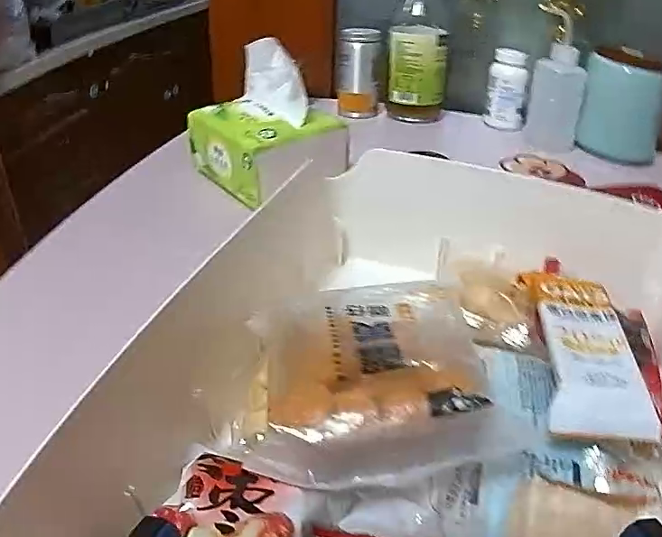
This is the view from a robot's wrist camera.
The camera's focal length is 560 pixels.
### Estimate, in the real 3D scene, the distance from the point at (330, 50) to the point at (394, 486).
0.619 m

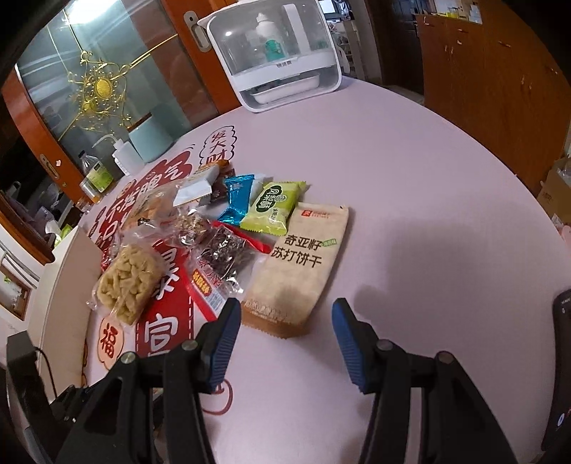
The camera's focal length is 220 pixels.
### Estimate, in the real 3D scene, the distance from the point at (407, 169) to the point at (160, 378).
0.249 m

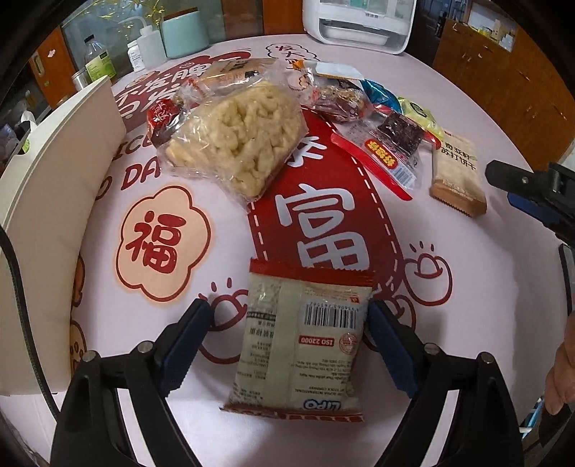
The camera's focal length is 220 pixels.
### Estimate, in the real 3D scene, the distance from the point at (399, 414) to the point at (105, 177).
0.303 m

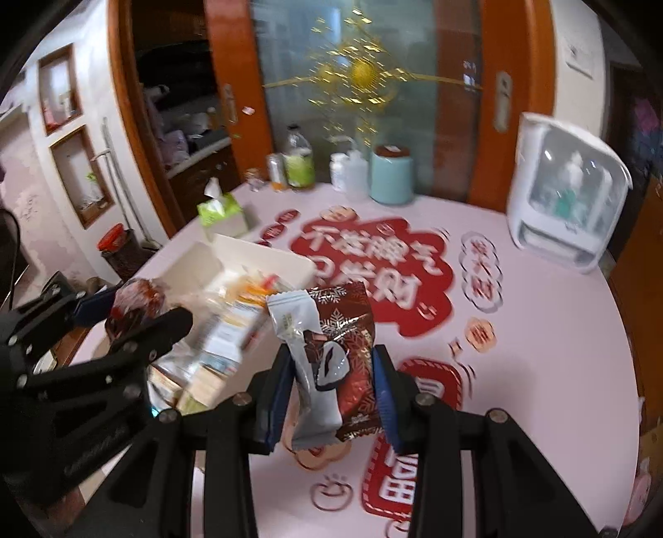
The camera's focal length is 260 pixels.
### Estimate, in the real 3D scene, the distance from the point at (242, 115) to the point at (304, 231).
0.445 m

